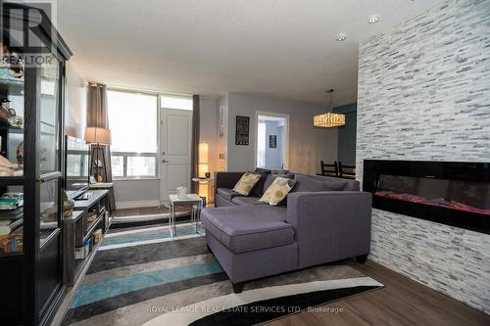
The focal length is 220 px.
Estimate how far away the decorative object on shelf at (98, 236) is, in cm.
266.4
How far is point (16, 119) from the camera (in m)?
1.396
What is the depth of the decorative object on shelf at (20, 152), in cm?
147.8
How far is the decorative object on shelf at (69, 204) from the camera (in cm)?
190.7
